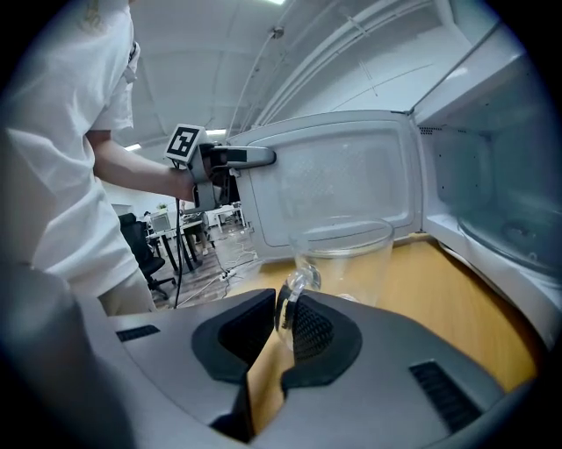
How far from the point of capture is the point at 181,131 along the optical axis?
0.564ft

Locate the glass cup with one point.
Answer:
(342,258)

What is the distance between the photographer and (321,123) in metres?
0.183

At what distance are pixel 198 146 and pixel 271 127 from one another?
0.410 ft

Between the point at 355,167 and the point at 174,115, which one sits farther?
the point at 174,115

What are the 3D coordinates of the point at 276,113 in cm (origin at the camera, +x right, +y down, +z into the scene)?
(-5.3, -229.3, 238.1)

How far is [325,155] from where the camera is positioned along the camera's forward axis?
20.0cm

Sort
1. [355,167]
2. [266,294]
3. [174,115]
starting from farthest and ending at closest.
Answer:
1. [174,115]
2. [355,167]
3. [266,294]

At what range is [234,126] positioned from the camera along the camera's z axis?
340.8 cm

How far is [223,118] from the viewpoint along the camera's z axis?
2.948 metres

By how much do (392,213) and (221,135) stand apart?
14.859 ft

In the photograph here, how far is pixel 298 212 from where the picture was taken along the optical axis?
9.22 inches

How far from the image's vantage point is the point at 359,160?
0.192 meters

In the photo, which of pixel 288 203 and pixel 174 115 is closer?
pixel 288 203

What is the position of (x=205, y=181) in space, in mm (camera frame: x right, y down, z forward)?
(-128, -69, 210)

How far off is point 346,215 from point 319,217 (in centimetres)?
4.9

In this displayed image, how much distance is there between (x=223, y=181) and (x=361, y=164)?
252mm

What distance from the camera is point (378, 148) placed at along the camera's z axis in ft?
0.591
